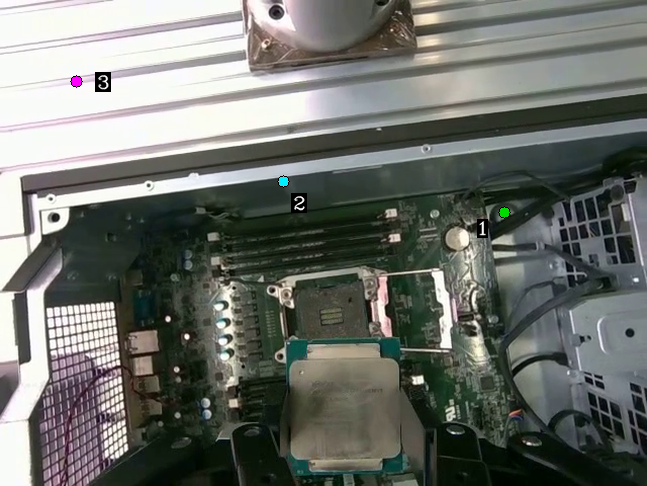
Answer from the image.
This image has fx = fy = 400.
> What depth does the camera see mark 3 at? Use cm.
37.7 cm
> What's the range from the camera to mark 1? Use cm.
35.7 cm
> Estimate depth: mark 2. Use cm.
25.4 cm
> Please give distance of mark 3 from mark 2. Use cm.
26.8 cm
